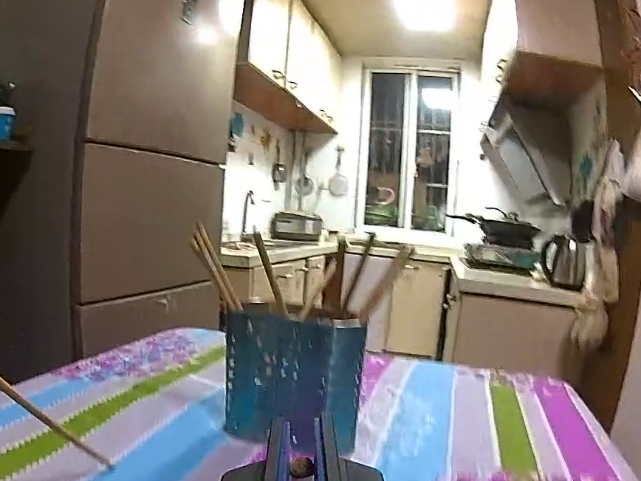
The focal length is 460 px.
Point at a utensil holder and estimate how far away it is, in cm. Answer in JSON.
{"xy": [293, 371], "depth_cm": 43.5}
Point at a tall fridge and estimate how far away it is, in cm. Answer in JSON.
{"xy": [117, 41], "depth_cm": 82.1}
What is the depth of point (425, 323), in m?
2.984
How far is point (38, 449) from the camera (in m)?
0.389
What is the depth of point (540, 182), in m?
2.036
